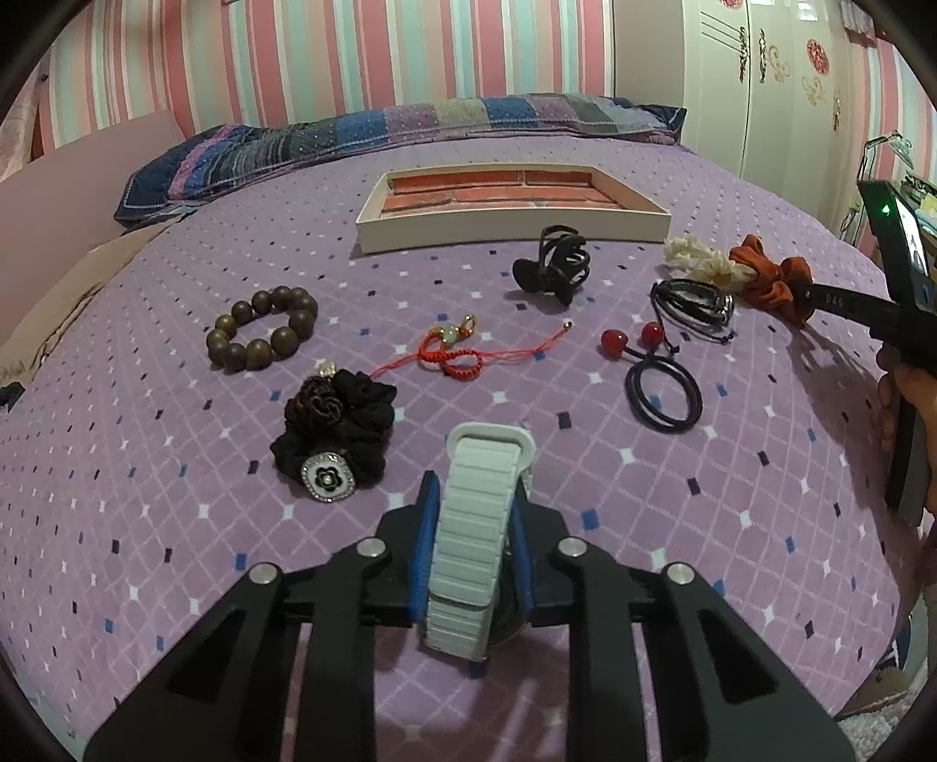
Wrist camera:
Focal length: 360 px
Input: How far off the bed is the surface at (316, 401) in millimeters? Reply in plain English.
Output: Relative to the bed, the height of the surface at (316, 401) is 31mm.
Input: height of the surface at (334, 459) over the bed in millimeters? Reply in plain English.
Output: The surface at (334, 459) is 17mm above the bed.
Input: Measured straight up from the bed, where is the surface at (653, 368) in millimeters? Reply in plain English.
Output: The surface at (653, 368) is 0mm above the bed.
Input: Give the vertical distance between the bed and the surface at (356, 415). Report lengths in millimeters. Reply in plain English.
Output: Measured up from the bed, the surface at (356, 415) is at 22mm.
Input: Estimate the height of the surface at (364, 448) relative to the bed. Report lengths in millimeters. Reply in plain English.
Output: Relative to the bed, the height of the surface at (364, 448) is 15mm.
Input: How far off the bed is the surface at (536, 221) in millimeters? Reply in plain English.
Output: Measured up from the bed, the surface at (536, 221) is at 15mm.
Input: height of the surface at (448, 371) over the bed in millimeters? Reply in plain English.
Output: The surface at (448, 371) is 0mm above the bed.
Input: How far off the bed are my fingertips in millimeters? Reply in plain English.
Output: The tool tip's height over the bed is 21mm.
